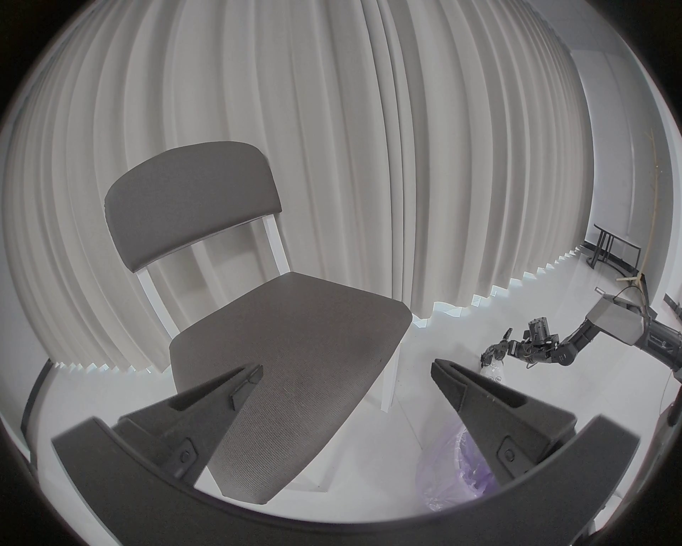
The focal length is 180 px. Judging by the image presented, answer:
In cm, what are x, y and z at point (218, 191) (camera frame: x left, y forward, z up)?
(27.2, 34.4, 18.5)

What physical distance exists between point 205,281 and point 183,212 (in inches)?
15.06

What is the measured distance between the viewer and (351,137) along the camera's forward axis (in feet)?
1.609

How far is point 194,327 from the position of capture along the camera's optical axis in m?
0.320

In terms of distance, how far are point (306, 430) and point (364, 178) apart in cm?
60.7

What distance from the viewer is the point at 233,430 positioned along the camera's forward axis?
147mm

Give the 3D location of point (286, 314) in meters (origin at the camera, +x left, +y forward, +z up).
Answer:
(0.103, 0.338, -0.077)

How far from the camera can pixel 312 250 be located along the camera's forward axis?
2.130 ft

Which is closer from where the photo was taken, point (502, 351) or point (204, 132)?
point (204, 132)

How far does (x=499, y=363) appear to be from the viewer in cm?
49.0

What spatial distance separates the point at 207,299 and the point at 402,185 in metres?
0.803

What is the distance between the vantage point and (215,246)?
502mm

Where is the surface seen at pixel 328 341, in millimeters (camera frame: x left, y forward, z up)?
(19, 269, -101)

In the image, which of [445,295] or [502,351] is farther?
[445,295]

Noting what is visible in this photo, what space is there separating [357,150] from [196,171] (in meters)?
0.445

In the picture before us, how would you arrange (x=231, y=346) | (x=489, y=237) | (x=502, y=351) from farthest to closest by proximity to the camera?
(x=489, y=237) > (x=502, y=351) > (x=231, y=346)

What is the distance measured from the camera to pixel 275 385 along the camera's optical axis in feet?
0.675

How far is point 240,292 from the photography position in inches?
23.65

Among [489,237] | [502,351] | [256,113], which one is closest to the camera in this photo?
[256,113]

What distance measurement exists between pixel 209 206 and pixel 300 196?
28.9 centimetres

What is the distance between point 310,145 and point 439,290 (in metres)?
0.866

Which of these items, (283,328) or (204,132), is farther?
(204,132)

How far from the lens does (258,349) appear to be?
0.263 meters
